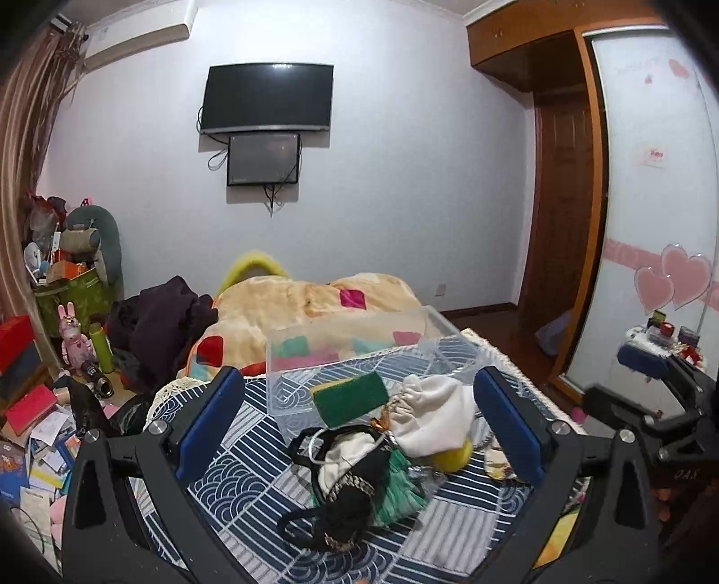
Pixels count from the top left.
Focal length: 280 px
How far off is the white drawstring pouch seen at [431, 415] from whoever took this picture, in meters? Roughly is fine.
0.24 m.
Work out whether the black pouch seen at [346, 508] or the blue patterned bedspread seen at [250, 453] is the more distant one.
The blue patterned bedspread.
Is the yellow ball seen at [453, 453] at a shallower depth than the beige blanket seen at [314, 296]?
Yes.
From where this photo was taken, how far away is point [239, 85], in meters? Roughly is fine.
1.10 m.
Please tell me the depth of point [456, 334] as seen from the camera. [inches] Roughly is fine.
14 in.
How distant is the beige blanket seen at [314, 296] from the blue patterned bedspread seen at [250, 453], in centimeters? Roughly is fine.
63 cm.
